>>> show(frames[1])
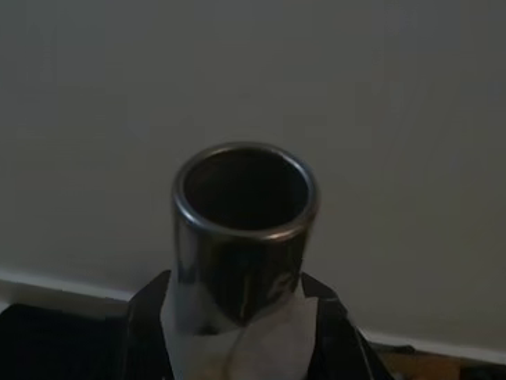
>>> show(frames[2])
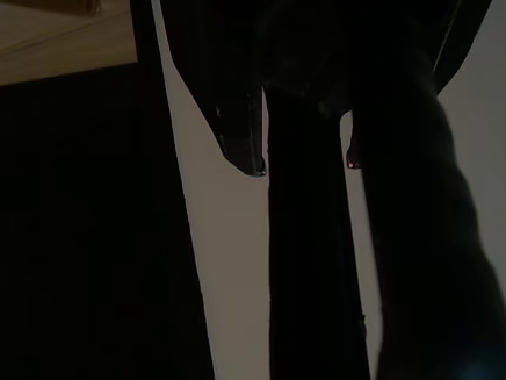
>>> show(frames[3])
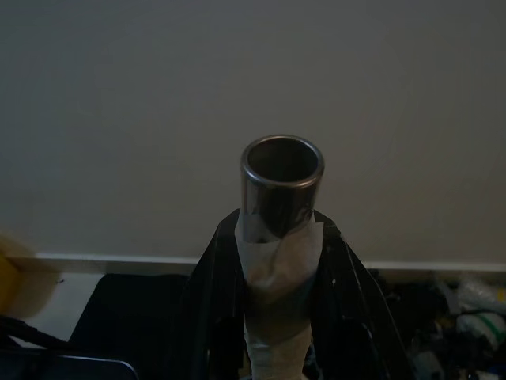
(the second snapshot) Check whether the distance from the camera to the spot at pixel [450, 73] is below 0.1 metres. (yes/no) yes
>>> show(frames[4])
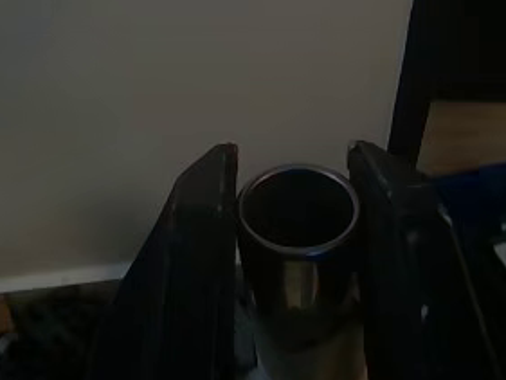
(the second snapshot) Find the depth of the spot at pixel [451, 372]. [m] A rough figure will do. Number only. 0.04
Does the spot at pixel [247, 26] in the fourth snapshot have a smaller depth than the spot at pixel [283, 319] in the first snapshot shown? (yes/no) no
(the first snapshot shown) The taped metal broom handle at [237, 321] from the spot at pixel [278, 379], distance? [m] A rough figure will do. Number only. 0.01
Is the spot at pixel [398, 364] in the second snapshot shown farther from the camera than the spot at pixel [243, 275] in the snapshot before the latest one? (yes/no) no
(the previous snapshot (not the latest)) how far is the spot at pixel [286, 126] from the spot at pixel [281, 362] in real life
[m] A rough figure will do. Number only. 0.31
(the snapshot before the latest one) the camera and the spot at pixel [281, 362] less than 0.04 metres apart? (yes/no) no
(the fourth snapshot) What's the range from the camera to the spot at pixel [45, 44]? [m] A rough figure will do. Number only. 0.36
